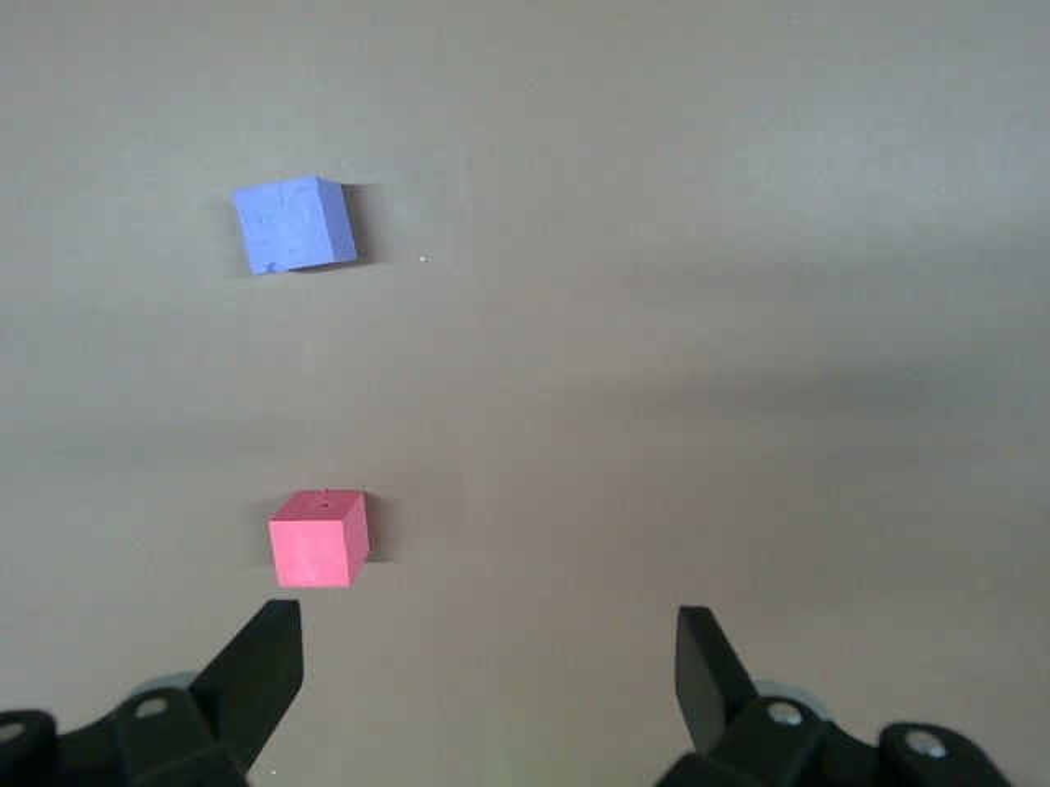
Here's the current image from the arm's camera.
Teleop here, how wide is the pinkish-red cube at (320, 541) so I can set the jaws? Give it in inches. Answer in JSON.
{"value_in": 3.2}
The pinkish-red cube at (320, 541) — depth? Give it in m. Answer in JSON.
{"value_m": 0.508}
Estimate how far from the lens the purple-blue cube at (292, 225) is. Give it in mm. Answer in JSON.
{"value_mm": 446}
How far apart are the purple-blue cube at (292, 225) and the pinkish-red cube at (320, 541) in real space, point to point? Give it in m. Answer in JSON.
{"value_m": 0.245}
